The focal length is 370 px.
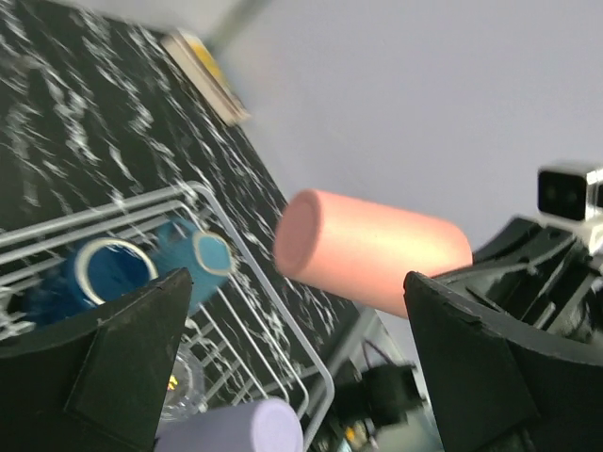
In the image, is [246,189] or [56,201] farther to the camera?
[246,189]

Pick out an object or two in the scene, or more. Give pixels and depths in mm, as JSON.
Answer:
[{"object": "pink cup", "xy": [372, 250], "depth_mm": 237}]

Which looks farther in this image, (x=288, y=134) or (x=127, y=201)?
(x=288, y=134)

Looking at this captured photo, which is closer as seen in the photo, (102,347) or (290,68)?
(102,347)

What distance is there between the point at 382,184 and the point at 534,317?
57.0cm

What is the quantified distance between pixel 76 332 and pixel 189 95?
728mm

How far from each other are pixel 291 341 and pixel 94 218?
0.352 meters

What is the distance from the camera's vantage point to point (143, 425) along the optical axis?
0.338 feet

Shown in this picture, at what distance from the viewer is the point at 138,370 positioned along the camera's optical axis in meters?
0.099

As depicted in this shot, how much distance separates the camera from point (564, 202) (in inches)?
11.44

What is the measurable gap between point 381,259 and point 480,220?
1.952ft

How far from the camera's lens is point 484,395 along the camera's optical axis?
0.086 meters

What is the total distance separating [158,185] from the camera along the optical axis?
54.8cm

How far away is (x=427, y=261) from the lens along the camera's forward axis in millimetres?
253

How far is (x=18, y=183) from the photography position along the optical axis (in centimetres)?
39.4

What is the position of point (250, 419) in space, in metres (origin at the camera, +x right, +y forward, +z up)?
(-0.043, 0.297, -0.155)

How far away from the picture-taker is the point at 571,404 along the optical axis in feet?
0.197

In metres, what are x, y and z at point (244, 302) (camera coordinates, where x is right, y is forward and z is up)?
(-0.091, 0.572, -0.114)
